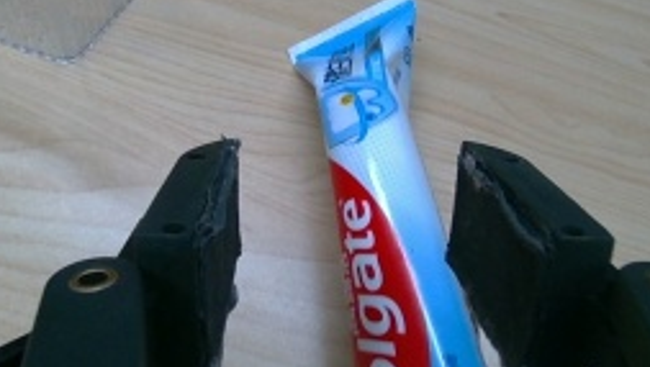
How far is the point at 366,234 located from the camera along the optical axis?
16.3 centimetres

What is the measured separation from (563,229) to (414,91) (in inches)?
7.12

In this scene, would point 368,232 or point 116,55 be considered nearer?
point 368,232

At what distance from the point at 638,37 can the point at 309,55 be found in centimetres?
17.9

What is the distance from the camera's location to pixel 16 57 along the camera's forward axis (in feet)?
0.744

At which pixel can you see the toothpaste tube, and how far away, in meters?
(386,283), 0.154 meters

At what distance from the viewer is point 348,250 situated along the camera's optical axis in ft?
0.545

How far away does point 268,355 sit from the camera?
175 mm

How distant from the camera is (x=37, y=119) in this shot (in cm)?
21.1

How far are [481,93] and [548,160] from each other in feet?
0.137

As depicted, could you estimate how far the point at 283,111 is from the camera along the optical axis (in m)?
0.231

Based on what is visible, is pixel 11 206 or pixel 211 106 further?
pixel 211 106

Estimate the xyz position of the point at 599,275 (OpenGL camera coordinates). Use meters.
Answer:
(0.035, -0.012, -0.073)

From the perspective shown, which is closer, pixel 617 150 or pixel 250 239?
pixel 250 239

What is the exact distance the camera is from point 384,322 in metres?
0.150

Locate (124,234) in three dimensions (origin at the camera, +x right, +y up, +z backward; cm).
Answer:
(-6.9, -1.8, -19.0)

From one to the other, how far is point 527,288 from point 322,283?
119 mm

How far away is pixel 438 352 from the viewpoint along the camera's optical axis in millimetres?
144
